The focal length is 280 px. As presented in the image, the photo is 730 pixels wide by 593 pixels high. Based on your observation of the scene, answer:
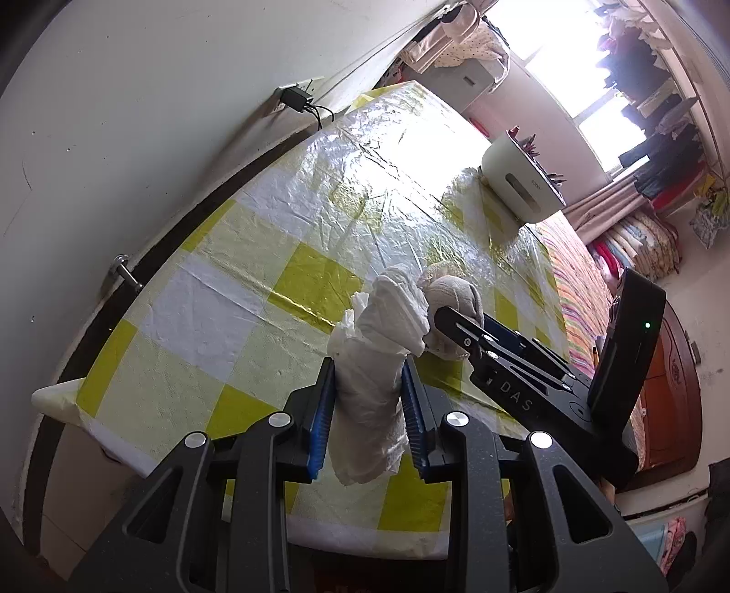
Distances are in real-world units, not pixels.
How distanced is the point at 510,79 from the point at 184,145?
267.6cm

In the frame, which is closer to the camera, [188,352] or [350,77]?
[188,352]

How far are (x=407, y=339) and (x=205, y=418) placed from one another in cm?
10.7

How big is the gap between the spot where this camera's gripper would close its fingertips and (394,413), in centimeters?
2.7

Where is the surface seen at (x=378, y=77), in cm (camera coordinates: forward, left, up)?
(118.1, -6.2, 121.3)

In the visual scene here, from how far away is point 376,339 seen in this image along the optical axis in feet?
0.345

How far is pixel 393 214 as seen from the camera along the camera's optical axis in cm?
27.9

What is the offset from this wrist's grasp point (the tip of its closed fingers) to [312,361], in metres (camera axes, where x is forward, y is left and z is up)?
(0.034, 0.032, -0.002)

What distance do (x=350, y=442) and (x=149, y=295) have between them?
13.0cm

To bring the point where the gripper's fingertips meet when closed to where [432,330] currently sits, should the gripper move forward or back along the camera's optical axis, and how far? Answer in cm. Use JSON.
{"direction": "forward", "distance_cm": 7.9}

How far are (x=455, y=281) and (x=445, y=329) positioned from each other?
1.63 inches

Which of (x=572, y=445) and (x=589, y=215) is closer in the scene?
(x=572, y=445)

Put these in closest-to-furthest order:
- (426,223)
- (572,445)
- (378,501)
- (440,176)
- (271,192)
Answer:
(572,445), (378,501), (271,192), (426,223), (440,176)

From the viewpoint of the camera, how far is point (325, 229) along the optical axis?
21.7 cm

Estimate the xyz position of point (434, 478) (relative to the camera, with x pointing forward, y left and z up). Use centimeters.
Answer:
(6.5, -1.9, -5.0)

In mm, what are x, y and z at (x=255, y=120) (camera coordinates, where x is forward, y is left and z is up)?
(513, 255, 412)

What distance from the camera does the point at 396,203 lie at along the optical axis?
291mm

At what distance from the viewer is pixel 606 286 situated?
150.3cm

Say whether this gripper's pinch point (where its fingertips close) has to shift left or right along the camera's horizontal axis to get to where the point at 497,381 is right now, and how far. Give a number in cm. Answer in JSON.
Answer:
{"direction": "right", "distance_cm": 6.9}

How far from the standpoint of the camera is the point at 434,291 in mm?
207

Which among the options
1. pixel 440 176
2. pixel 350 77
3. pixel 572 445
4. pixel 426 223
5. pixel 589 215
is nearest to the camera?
pixel 572 445

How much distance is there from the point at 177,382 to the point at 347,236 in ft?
0.549

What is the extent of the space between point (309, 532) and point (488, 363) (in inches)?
5.35

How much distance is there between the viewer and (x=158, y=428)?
9.9 cm

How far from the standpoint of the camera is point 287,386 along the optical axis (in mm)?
149

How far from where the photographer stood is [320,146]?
26.5cm

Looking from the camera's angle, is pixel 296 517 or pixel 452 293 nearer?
pixel 296 517
